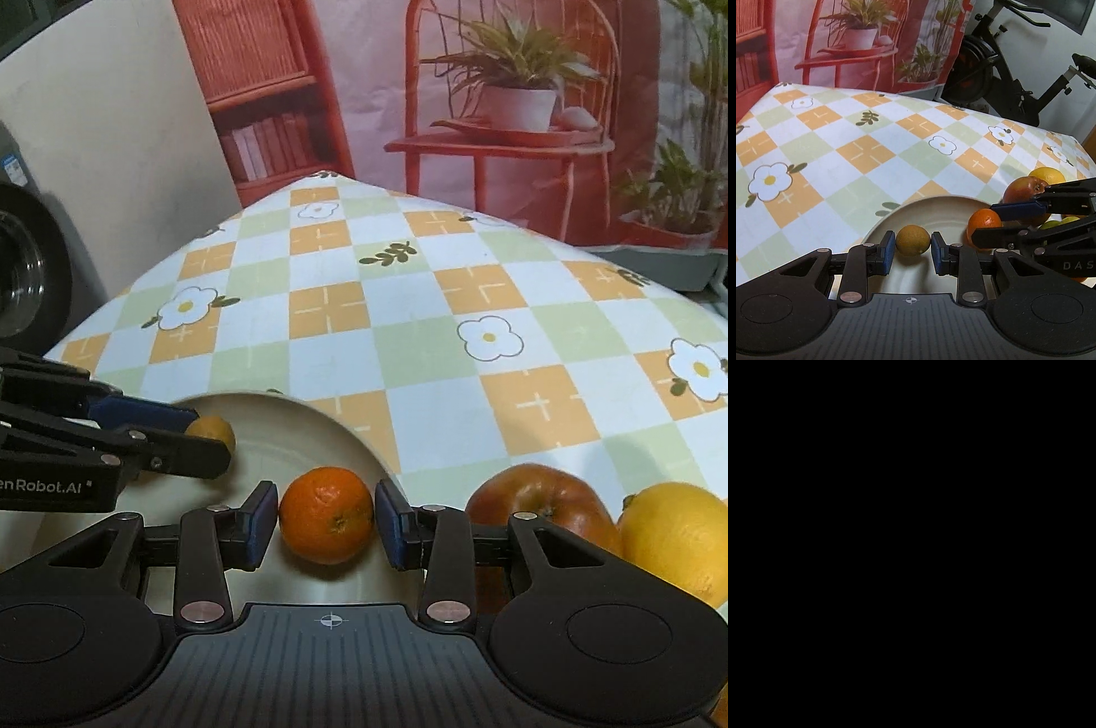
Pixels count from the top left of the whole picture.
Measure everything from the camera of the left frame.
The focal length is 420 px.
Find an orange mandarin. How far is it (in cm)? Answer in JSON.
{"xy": [327, 512], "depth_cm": 14.0}
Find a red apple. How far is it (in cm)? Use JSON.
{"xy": [537, 496], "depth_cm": 12.3}
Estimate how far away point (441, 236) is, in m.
0.33
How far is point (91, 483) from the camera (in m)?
0.12
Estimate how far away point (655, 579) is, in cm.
5.2
